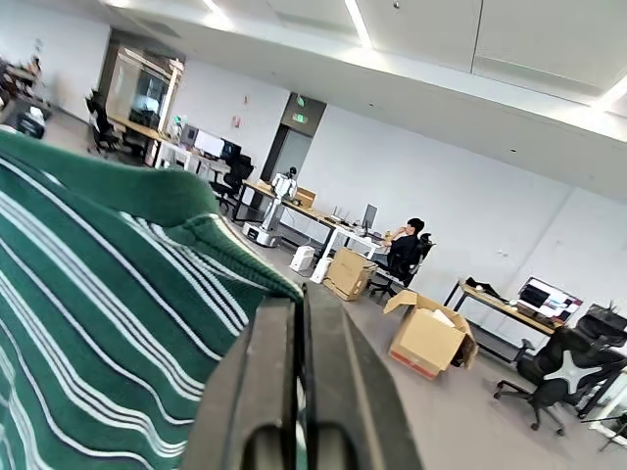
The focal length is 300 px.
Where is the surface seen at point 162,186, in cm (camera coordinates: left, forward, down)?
(5.3, 10.7, -2.5)

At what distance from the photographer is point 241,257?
0.328 feet

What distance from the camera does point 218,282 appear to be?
0.11 m

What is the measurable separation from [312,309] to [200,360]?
0.232 feet

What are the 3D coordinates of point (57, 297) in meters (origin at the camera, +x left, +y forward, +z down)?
(0.120, 0.141, 0.020)

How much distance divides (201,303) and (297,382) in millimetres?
65

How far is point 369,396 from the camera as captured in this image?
0.06 metres

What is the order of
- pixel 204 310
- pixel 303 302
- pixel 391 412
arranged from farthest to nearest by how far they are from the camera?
1. pixel 204 310
2. pixel 303 302
3. pixel 391 412

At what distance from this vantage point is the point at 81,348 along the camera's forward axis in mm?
139

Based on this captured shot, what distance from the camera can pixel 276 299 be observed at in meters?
0.09

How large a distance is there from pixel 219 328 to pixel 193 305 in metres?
0.02

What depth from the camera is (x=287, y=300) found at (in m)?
0.09

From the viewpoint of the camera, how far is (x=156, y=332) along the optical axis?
13.1 cm

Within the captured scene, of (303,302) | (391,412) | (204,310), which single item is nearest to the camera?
(391,412)

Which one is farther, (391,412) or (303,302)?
(303,302)

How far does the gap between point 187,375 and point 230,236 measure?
0.07 m

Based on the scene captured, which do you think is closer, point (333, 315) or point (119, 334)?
point (333, 315)

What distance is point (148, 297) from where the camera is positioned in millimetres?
130

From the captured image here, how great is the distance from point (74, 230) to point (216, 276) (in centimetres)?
7.3

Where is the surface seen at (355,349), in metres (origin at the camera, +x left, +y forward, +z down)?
(-0.010, 0.070, 0.022)

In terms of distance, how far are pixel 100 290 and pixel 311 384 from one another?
0.393 ft

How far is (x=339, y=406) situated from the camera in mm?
59

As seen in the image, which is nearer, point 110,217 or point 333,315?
point 333,315
